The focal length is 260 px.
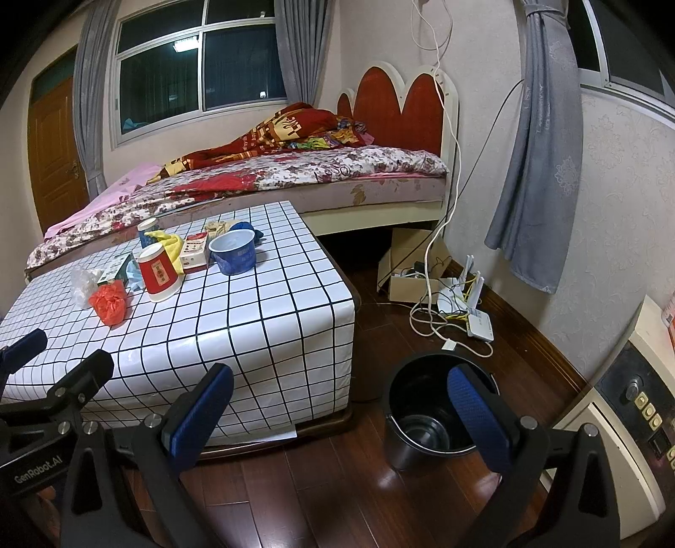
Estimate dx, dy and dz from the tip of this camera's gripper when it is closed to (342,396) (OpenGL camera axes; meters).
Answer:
(0.003, -0.165, -0.335)

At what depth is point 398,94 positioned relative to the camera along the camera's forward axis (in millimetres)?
1075

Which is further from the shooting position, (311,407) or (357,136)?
(357,136)

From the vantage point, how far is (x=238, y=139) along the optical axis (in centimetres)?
155.7

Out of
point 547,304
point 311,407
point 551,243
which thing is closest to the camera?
point 311,407

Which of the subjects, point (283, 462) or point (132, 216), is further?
point (132, 216)

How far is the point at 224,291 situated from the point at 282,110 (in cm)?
181.7

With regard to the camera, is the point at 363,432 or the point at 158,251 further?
the point at 363,432

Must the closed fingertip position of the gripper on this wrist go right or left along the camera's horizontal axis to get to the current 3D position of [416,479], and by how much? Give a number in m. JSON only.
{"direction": "right", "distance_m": 0.180}

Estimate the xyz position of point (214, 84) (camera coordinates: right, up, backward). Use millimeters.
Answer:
(-1054, 1730, -1470)

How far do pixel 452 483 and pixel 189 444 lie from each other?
65.2 centimetres

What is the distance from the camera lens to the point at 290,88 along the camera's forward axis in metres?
1.626

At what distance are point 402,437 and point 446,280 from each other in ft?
2.879

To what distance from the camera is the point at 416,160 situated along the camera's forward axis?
910 mm

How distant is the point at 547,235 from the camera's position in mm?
511

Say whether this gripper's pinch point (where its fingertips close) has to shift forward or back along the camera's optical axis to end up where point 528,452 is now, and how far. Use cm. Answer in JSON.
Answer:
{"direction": "back", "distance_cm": 7.9}

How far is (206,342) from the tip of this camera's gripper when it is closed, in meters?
0.236

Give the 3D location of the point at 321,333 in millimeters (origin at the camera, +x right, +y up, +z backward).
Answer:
(-25, -58, -345)

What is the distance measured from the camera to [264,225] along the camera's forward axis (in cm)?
58.6

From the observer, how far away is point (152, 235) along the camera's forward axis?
428 millimetres

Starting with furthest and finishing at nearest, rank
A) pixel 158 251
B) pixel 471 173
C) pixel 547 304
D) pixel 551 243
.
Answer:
1. pixel 471 173
2. pixel 547 304
3. pixel 551 243
4. pixel 158 251

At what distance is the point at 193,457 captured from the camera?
0.066 metres

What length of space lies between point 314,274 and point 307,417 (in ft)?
0.969

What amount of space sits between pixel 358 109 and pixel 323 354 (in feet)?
5.875

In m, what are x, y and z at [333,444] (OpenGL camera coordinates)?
(-0.018, -0.387, -0.568)

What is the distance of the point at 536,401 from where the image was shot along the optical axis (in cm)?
59.6

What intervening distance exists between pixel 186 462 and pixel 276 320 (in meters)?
0.260
